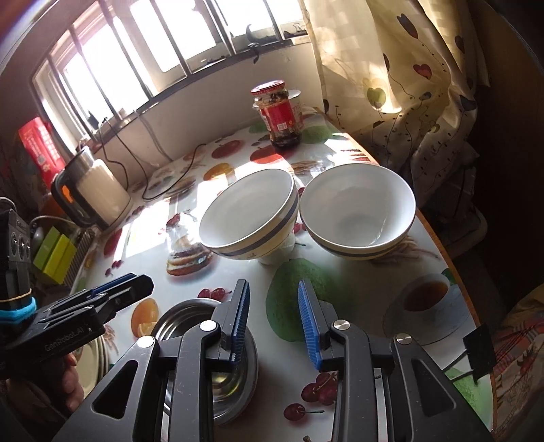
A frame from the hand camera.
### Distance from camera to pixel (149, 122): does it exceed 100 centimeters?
No

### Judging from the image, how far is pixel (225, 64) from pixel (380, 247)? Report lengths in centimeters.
59.5 centimeters

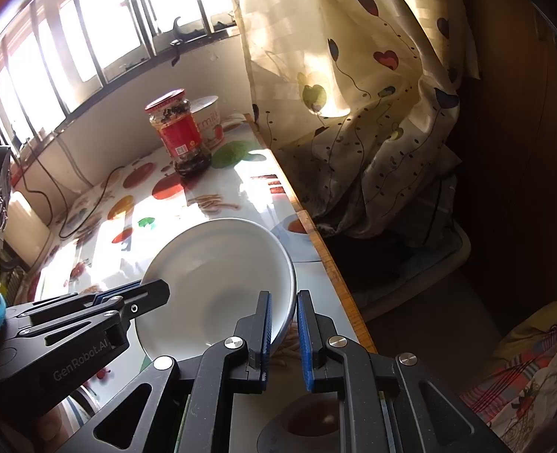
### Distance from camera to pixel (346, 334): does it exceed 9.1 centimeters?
Yes

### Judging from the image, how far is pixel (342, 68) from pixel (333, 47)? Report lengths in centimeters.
4.4 centimeters

